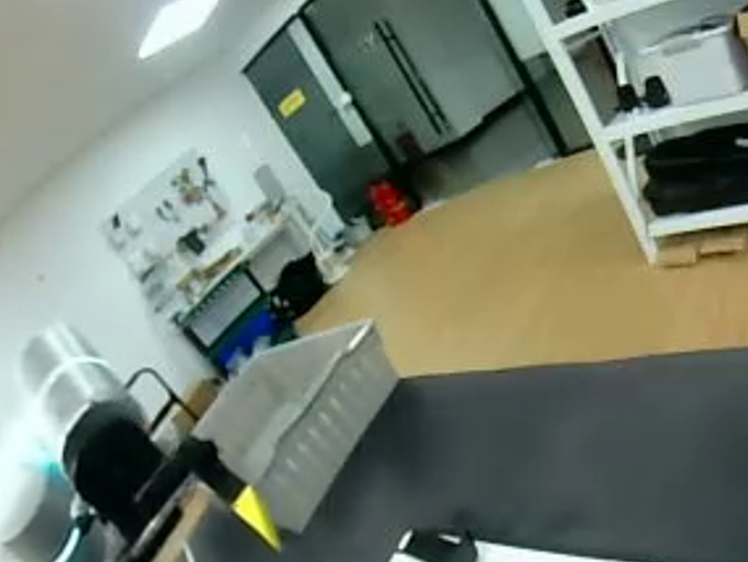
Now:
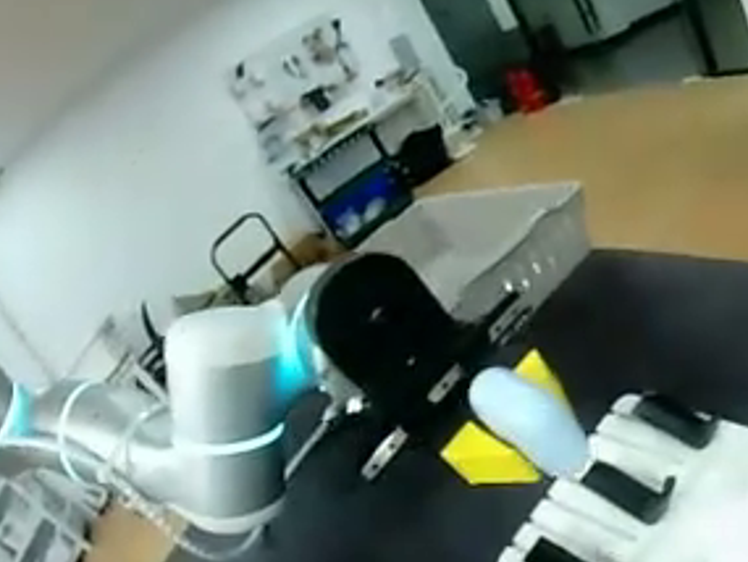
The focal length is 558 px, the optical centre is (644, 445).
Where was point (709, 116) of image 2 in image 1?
[559, 198]
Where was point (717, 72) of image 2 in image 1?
[567, 151]
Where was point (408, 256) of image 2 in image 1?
[251, 411]
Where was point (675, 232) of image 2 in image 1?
[539, 323]
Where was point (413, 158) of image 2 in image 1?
[290, 291]
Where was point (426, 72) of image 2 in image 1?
[292, 199]
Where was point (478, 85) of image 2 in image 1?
[345, 205]
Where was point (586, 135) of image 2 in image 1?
[449, 240]
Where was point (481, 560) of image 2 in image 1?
out of view
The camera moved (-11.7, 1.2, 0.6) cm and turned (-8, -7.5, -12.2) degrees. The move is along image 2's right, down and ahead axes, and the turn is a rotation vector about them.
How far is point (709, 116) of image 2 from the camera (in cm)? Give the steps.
Same point in image 1: (559, 198)
Lens distortion: too large to triangulate
Estimated depth ≈ 275.3 cm
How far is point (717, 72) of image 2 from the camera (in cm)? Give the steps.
Same point in image 1: (567, 151)
Lens distortion: too large to triangulate
Estimated depth ≈ 321.9 cm
